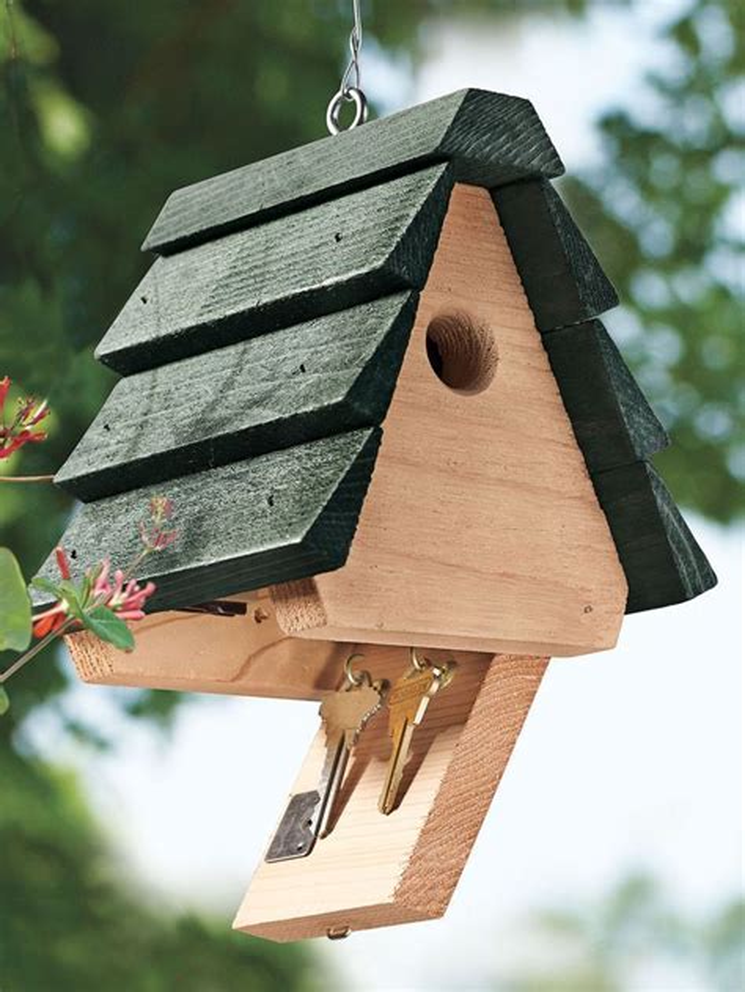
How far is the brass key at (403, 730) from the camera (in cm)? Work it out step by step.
Opposite edges: (451, 661), (383, 815)
True span: about 6.2 cm
Span in pixels = sqrt((451 - 383)^2 + (815 - 661)^2) = 168 px
Focal length: about 4040 px
Depth = focal length * true span / span in pixels = 4040 * 6.2 / 168 = 149.1 cm
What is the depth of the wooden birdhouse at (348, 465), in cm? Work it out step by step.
Opposite edges: (177, 191), (439, 919)
True span: about 27.5 cm
Span in pixels = sqrt((439 - 177)^2 + (919 - 191)^2) = 774 px
Depth = focal length * true span / span in pixels = 4040 * 27.5 / 774 = 143.5 cm
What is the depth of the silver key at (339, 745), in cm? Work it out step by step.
Opposite edges: (358, 656), (265, 862)
True span: about 8.5 cm
Span in pixels = sqrt((358 - 265)^2 + (862 - 656)^2) = 226 px
Depth = focal length * true span / span in pixels = 4040 * 8.5 / 226 = 151.9 cm
